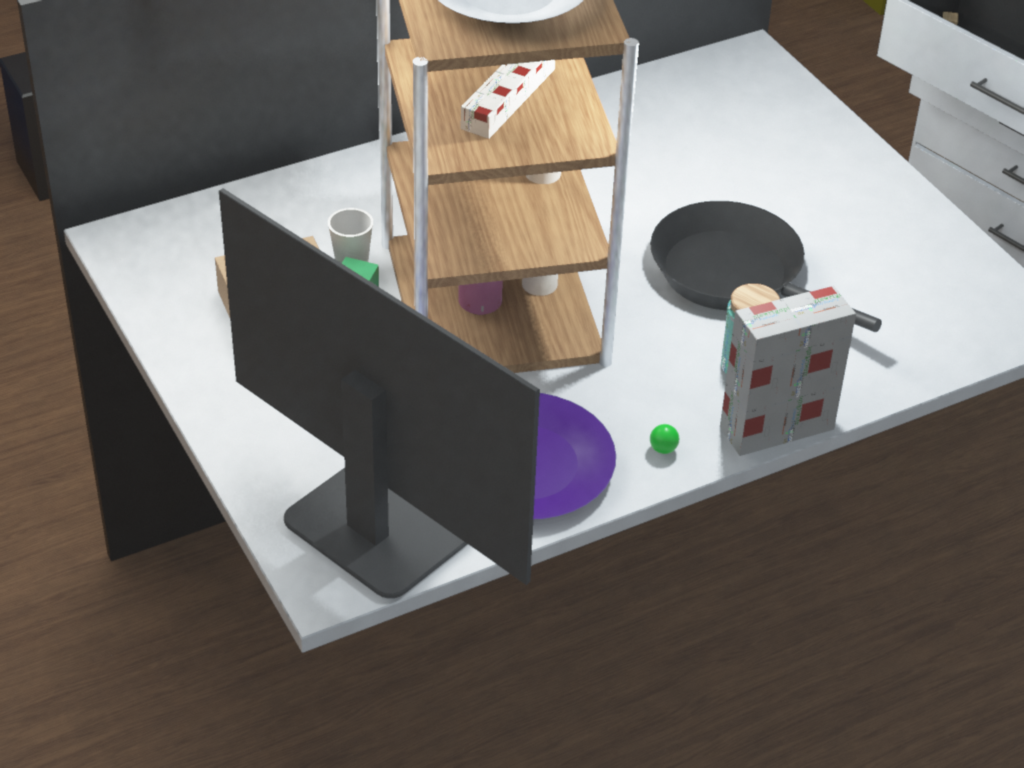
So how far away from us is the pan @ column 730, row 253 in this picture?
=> 3.19 m from the camera.
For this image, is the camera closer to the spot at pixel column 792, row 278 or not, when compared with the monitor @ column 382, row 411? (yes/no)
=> No
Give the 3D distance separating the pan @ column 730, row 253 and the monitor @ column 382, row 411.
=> I get 0.85 m.
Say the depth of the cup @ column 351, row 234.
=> Its depth is about 3.13 m.
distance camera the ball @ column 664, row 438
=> 2.84 m.
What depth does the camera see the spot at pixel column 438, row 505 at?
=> Depth: 2.60 m.
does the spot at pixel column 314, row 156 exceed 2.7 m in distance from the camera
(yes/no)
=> Yes
